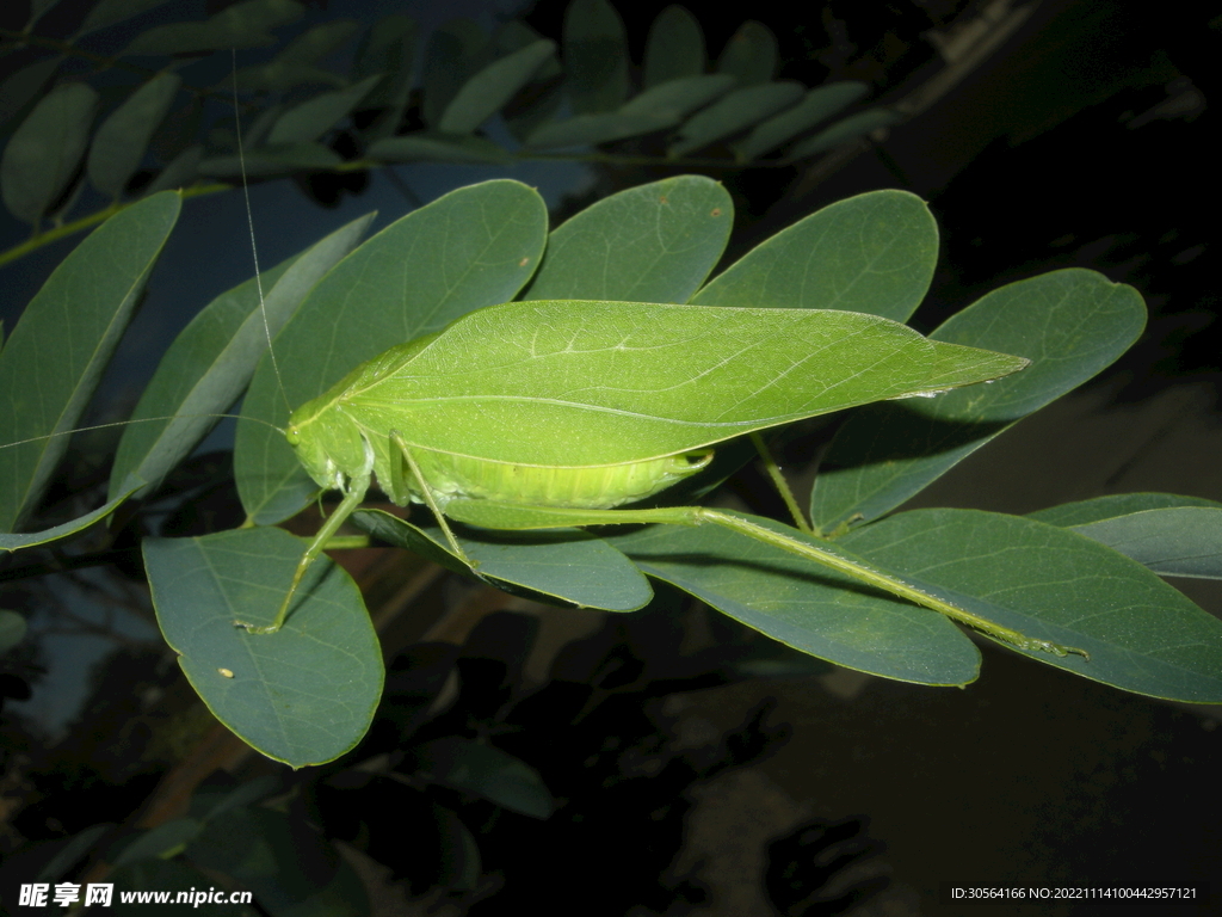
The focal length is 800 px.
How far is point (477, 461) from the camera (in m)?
0.063
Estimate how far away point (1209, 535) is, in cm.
5.2
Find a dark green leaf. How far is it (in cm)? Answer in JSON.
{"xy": [806, 604], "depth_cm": 5.2}
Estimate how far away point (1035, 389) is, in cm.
5.5
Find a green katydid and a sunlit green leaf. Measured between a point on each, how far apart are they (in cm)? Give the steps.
Green katydid: at (608, 417), depth: about 5.9 cm
Sunlit green leaf: at (384, 315), depth: about 6.1 cm
Difference in the image plane: about 1.9 cm
Depth difference = 6.1 - 5.9 = 0.2 cm
Total distance = sqrt(difference in the image plane^2 + depth difference^2) = sqrt(1.9^2 + 0.2^2) = 1.9 cm
